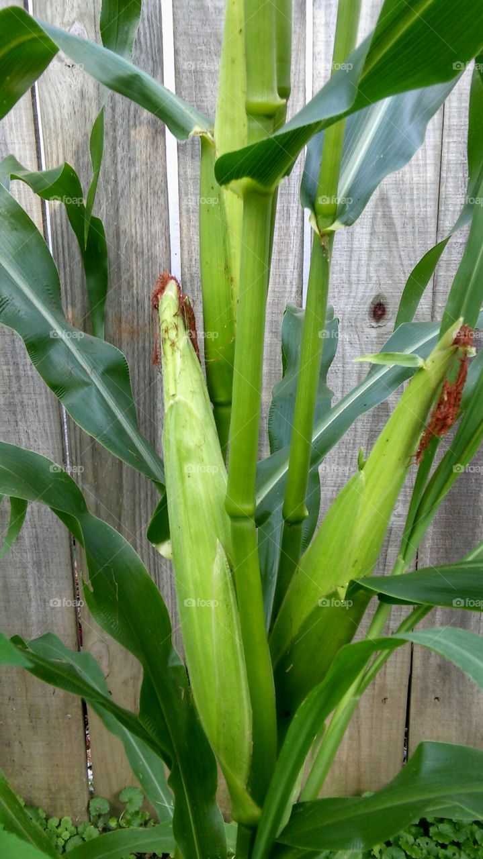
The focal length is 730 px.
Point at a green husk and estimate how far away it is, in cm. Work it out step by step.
Pixel: (202, 554)
Edges: (172, 279), (236, 816)
Span in the image = sqrt((236 - 172)**2 + (816 - 279)**2) = 541 px
Physical span ~ 27.2 cm
Distance = focal length * physical span / span in the image = 730 * 27.2 / 541 = 36.7 cm
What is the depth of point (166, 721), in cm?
39.5
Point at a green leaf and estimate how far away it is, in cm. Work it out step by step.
Pixel: (344, 413)
Edges: (257, 520), (434, 324)
Span in the image = sqrt((434 - 257)**2 + (520 - 324)**2) = 264 px
Physical span ~ 16.6 cm
Distance = focal length * physical span / span in the image = 730 * 16.6 / 264 = 45.9 cm
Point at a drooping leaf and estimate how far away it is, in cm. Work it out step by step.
Pixel: (374, 149)
Edges: (310, 209), (456, 80)
Span in the image = sqrt((456 - 310)**2 + (209 - 80)**2) = 195 px
Physical span ~ 10.1 cm
Distance = focal length * physical span / span in the image = 730 * 10.1 / 195 = 37.8 cm
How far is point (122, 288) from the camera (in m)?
0.579
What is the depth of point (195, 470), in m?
0.365
